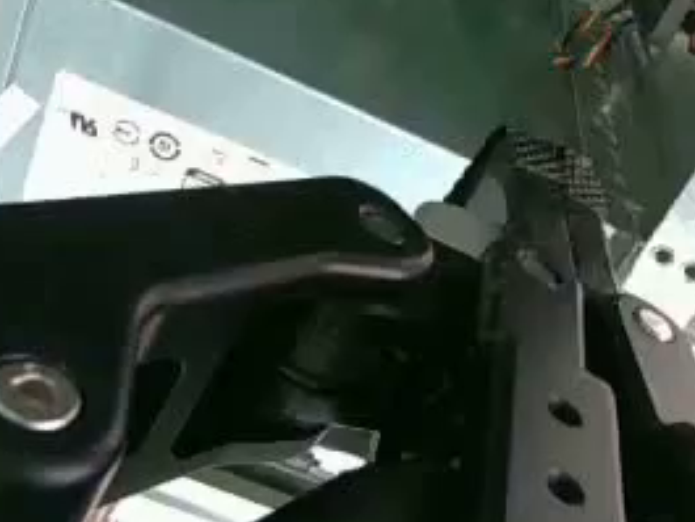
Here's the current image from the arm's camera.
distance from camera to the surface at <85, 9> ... 21.0 cm
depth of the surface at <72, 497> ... 7.4 cm
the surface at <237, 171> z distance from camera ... 22.5 cm
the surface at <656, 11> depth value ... 19.9 cm
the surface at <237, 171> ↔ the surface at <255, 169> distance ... 0.4 cm
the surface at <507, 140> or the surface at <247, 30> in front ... the surface at <507, 140>
